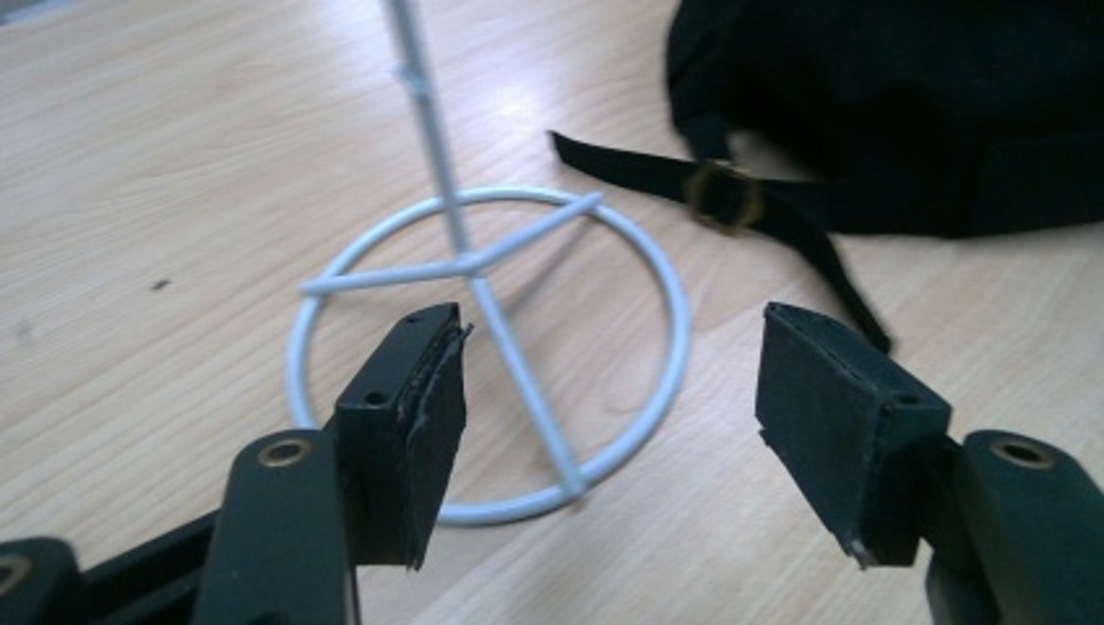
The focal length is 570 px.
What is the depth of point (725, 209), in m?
0.22
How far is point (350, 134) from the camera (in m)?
0.27
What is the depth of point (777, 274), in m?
0.20
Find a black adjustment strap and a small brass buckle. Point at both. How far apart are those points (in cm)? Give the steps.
Black adjustment strap: pixel (732, 201), depth ≈ 21.7 cm
Small brass buckle: pixel (714, 167), depth ≈ 21.7 cm
Gap across the image ≈ 1.5 cm
Depth gap = 21.7 - 21.7 = 0.0 cm
Total distance = √(gap across the image² + depth gap²) = √(1.5² + 0.0²) = 1.5 cm
